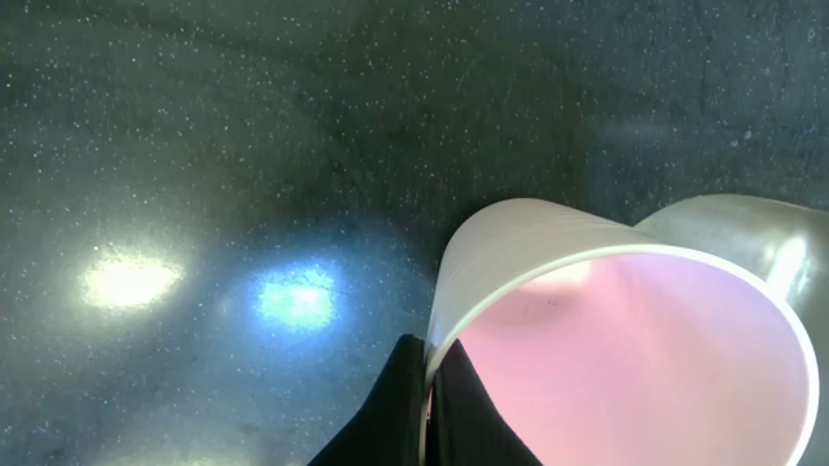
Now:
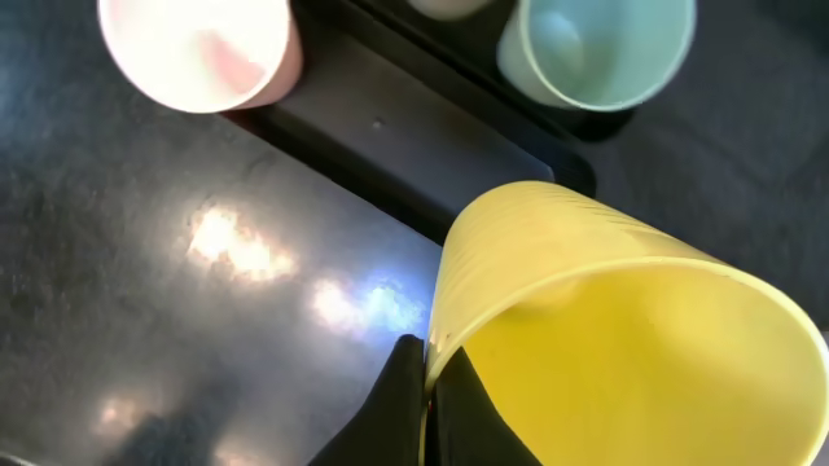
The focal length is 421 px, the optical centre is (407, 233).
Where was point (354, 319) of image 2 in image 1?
out of view
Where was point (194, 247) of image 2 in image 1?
out of view
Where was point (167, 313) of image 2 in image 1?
out of view
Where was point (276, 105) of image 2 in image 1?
out of view
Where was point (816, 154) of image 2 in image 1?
out of view
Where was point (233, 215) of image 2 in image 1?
out of view
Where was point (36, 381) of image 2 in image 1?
out of view
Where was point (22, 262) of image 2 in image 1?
out of view
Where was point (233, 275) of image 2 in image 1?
out of view
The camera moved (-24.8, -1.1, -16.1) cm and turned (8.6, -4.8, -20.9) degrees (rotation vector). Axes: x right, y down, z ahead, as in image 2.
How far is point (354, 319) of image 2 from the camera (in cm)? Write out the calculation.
In image 1: out of view, so can't triangulate
Estimated depth ≈ 29.6 cm
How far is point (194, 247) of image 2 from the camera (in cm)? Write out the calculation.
In image 1: out of view, so can't triangulate
Estimated depth ≈ 27.9 cm
